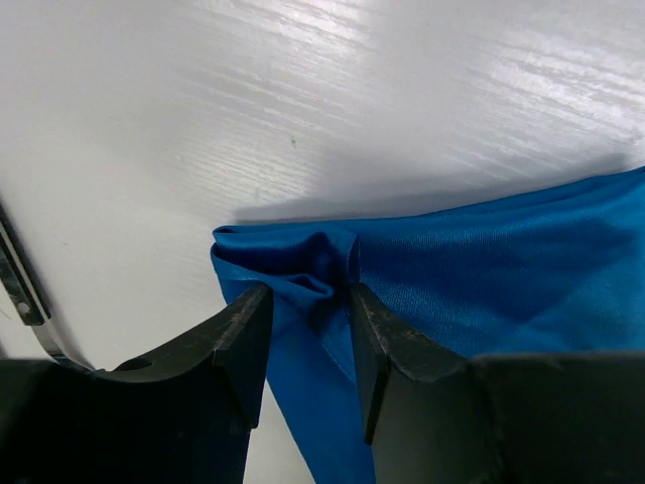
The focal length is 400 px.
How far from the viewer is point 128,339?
0.731 ft

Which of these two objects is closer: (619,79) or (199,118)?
(619,79)

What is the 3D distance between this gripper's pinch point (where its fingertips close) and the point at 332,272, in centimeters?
1.9

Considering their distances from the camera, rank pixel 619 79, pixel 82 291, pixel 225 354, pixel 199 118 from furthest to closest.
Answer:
pixel 82 291
pixel 199 118
pixel 619 79
pixel 225 354

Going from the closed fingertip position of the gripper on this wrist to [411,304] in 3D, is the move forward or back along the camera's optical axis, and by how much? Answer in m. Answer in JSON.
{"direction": "forward", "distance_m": 0.024}

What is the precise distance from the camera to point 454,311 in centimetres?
17.2

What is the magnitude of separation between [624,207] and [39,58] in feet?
0.758

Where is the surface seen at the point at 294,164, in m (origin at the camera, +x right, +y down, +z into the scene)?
(-0.012, -0.034, 0.160)

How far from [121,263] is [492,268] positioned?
17.6 centimetres

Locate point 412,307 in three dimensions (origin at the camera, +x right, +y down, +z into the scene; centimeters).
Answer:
(3.9, 2.6, 17.4)

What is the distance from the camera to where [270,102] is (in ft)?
0.493

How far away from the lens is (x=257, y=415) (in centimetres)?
12.1

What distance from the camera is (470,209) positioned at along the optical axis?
15.3 centimetres

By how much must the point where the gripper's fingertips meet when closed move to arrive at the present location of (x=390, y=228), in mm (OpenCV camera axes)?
(32, -24, 9)

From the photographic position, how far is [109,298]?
0.211 m

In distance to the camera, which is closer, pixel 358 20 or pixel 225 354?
pixel 225 354

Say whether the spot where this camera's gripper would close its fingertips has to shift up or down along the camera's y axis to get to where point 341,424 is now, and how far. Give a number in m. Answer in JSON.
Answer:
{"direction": "down", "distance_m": 0.075}

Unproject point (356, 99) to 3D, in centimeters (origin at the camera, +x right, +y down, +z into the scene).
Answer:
(1.1, -5.4, 14.4)

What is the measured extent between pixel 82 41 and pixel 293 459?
24.4cm

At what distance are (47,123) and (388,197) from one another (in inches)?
5.96

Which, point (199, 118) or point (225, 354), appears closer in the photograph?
point (225, 354)

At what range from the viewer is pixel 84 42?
0.501 ft

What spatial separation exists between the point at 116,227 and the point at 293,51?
4.67 inches

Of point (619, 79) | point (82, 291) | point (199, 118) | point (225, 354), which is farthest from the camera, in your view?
point (82, 291)

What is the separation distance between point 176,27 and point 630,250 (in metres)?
0.188

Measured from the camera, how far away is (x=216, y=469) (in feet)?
0.261

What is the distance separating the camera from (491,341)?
0.175 m
